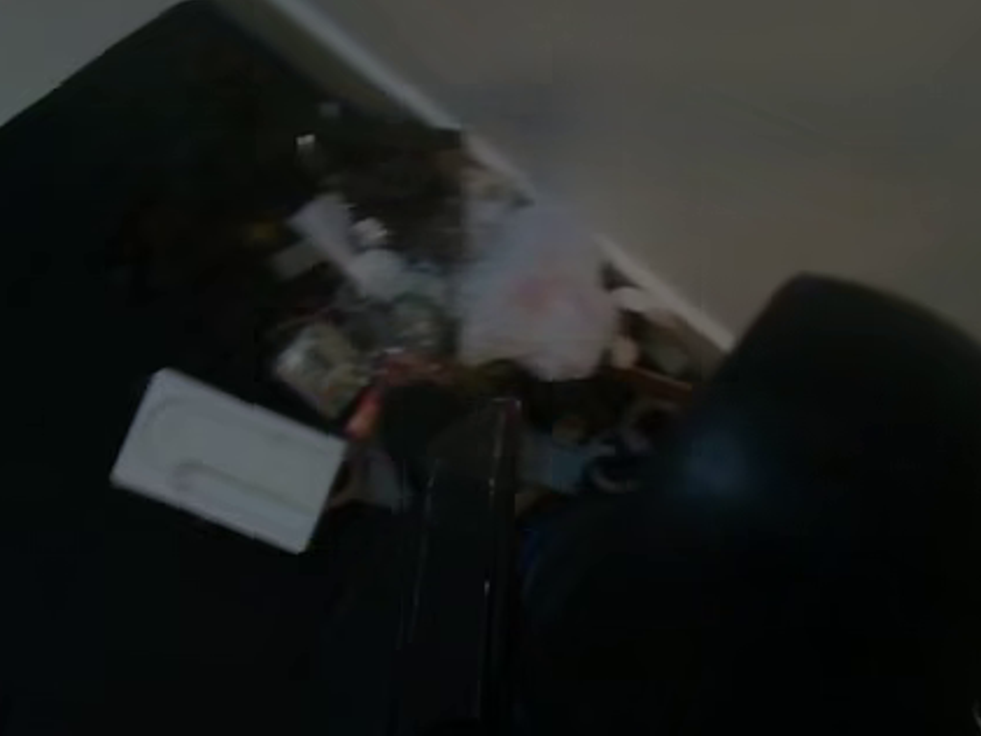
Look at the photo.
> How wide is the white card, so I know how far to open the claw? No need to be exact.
9cm
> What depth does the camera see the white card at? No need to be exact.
71cm
